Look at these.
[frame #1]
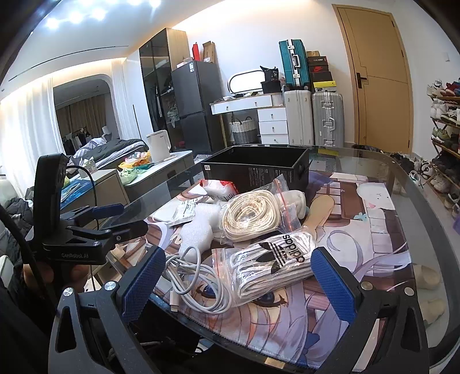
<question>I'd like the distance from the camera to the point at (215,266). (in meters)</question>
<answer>0.19 m or so.</answer>
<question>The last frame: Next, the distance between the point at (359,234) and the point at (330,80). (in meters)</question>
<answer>They're about 2.01 m apart.</answer>
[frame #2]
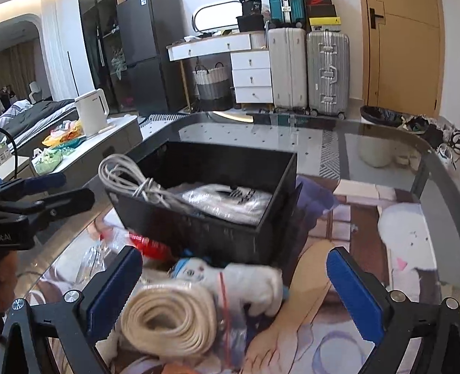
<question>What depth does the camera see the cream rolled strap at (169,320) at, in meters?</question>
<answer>About 0.14 m.</answer>
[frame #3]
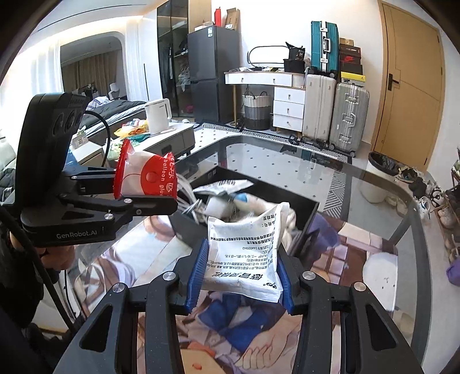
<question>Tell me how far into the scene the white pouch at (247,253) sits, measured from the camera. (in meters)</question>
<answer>I'd say 0.11 m.</answer>
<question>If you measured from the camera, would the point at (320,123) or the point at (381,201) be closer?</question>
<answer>The point at (381,201) is closer to the camera.</answer>
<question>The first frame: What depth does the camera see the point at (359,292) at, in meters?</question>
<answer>The point at (359,292) sits about 0.06 m away.</answer>
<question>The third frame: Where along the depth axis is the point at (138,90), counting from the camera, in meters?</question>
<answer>Looks like 2.54 m.</answer>
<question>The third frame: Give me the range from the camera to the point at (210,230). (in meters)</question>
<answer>Approximately 0.13 m.</answer>
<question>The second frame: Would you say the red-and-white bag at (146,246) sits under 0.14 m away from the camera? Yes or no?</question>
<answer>No.</answer>
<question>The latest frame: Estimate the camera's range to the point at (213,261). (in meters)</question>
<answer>I'd estimate 0.12 m.</answer>
